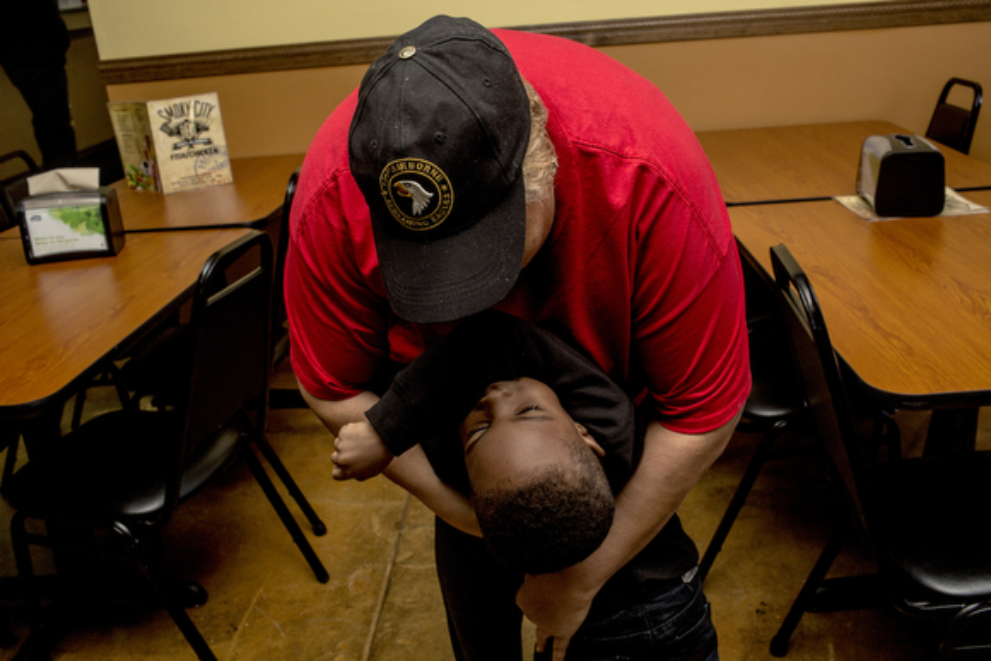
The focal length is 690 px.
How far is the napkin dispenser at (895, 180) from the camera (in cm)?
191.9
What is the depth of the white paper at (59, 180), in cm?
204.5
